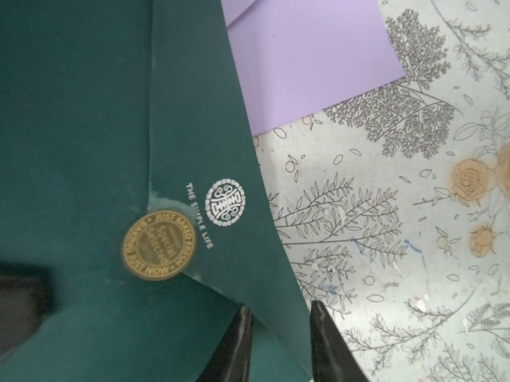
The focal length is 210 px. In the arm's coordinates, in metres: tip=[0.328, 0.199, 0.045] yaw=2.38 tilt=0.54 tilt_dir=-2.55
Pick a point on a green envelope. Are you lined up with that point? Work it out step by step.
Green envelope: pixel (77, 132)
Going straight down, the gripper lands at: (276, 287)
Error right in the image: about -0.066 m
Error up in the image: about 0.065 m
Image right, in the arm's axes = (cos(yaw), sin(yaw)) = (cos(2.38), sin(2.38)) = (-0.724, 0.690)
Image up, in the arm's axes = (-sin(yaw), cos(yaw)) = (-0.690, -0.724)
Move = error right * image right + error up * image up = -0.066 * (-0.724, 0.690) + 0.065 * (-0.690, -0.724) = (0.003, -0.093) m
Target = tip + move = (0.328, 0.199) + (0.003, -0.093) = (0.331, 0.106) m
Length of the move = sqrt(0.003^2 + (-0.093)^2) = 0.093 m
Lined up (within 0.02 m)? 0.093 >= 0.02, so no
